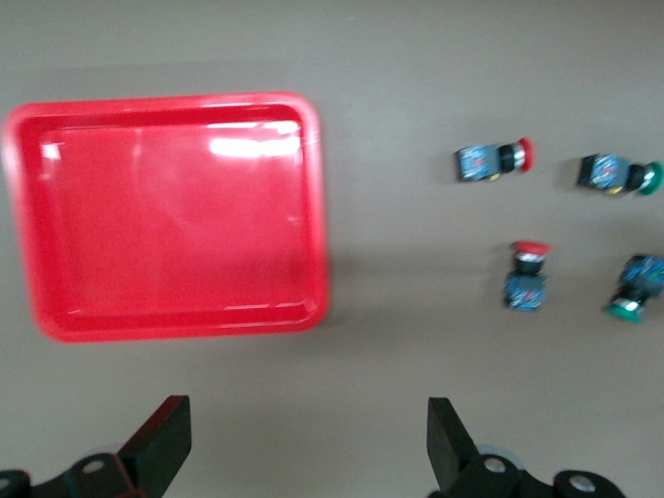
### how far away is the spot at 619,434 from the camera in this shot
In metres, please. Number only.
0.520

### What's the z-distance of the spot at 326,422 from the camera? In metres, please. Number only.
0.508

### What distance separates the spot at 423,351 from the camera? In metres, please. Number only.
0.496

